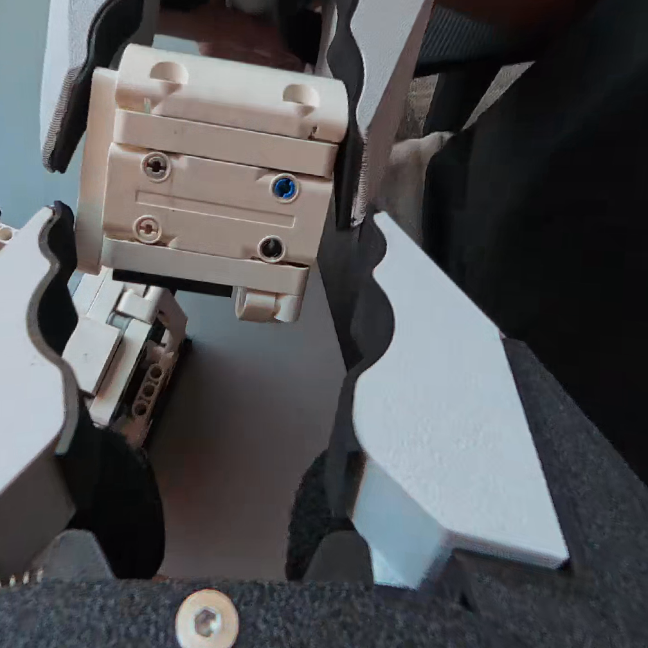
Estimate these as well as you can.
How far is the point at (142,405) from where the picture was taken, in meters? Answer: 0.209 meters
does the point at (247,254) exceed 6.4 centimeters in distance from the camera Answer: Yes
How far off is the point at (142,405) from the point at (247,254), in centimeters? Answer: 10.9 centimeters
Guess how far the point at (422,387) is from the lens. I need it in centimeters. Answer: 8.7 centimeters
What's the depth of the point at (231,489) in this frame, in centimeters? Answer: 23.7 centimeters
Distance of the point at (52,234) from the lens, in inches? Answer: 4.2 inches
